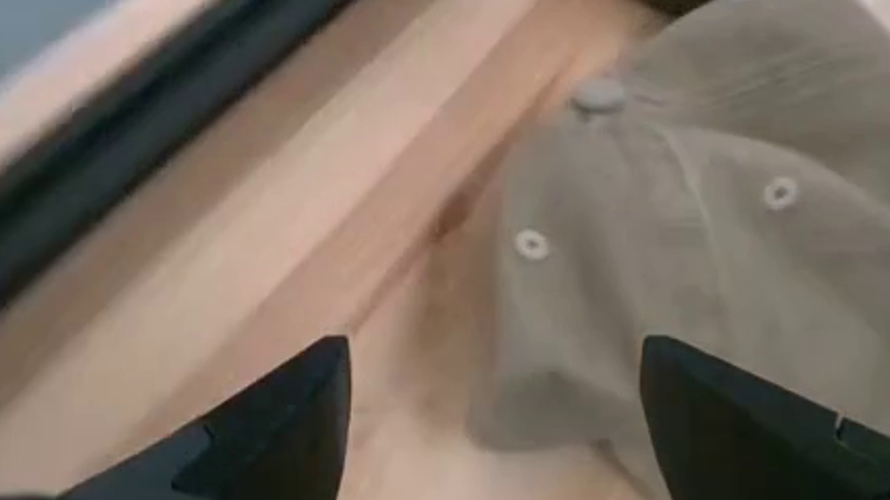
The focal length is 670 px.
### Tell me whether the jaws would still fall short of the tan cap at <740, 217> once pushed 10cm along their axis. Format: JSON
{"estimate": false}

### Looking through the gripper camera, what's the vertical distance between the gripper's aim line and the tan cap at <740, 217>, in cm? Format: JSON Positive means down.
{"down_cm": -0.9}

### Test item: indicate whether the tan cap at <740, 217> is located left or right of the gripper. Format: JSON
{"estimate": "right"}

